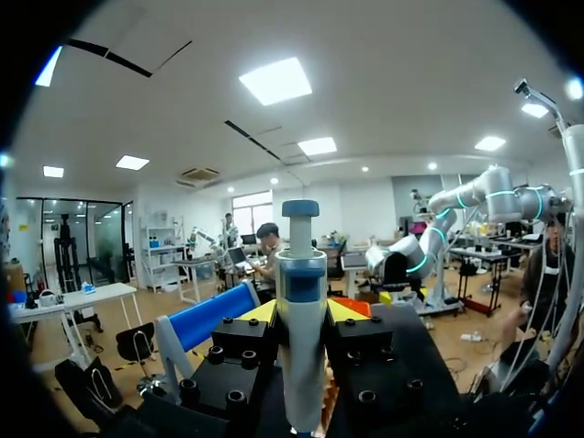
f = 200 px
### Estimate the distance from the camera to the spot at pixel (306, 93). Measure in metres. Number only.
1.78

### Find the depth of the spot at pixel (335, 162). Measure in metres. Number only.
4.03

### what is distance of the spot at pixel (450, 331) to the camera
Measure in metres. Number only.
1.26

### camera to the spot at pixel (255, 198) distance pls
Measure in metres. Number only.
6.23

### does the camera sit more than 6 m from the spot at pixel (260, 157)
No.

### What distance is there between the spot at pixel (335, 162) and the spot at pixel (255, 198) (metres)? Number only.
3.09

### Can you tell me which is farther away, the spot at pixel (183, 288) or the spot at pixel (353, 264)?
spot at pixel (183, 288)

